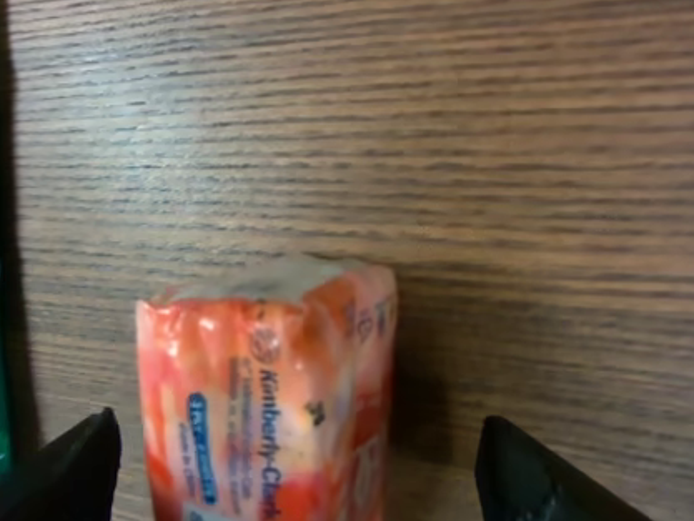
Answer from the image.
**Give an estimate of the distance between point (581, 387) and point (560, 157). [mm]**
43 millimetres

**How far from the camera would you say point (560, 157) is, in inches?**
4.0 inches

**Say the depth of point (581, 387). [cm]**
10.6 centimetres

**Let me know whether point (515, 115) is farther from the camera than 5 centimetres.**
Yep

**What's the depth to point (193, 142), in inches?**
4.7 inches

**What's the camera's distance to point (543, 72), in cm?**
10.1 centimetres

